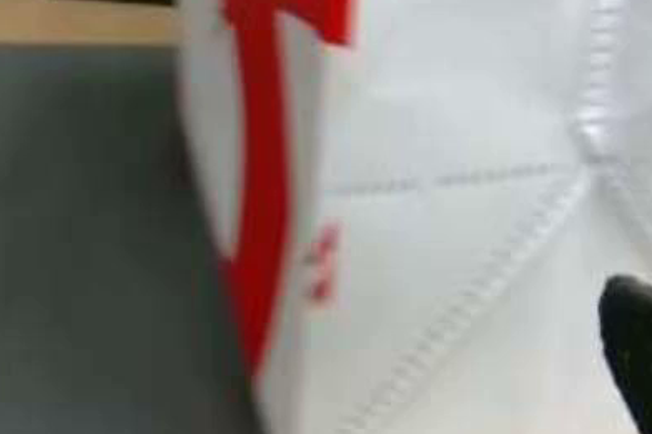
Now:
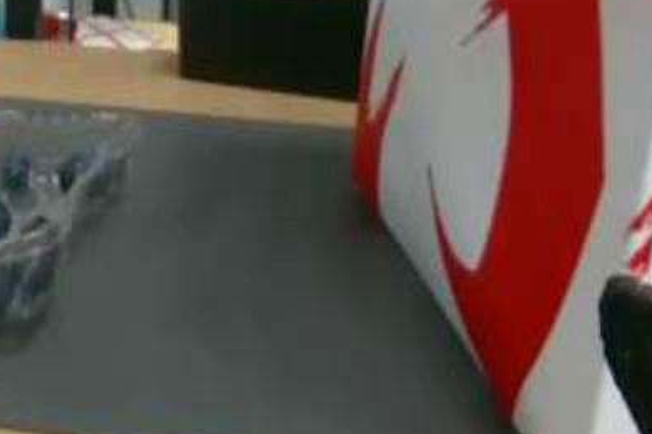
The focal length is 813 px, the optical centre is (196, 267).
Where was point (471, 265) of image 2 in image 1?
[230, 257]
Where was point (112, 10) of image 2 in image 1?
out of view
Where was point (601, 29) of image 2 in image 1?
[286, 63]
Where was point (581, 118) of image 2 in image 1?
[280, 144]
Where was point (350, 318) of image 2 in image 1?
[144, 290]
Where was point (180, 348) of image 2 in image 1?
out of view
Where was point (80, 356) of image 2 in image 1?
out of view
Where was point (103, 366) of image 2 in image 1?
out of view
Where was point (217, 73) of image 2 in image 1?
out of view
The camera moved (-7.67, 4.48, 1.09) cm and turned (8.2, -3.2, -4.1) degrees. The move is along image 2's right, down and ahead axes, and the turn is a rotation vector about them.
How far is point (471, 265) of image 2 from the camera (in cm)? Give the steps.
In image 1: (230, 257)
Lens distortion: small
Without the rotation = (230, 257) rotated by (-8.2, 3.2, 4.1) degrees = (273, 378)
Parallax in x = 273 - 471 = -198 px
Pixels from centre = 273 - 196 = 77 px
Depth = (focal length * move right - pixels from centre * move ahead) / parallax = (813 * (-7.67) - 77 * 1.09) / (-198) = (-6235.71 - 83.93) / (-198) = -6319.64 / (-198) = 31.9 cm
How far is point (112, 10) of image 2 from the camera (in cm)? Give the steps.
In image 1: out of view, so can't triangulate
Depth by eye ≈ 154.7 cm
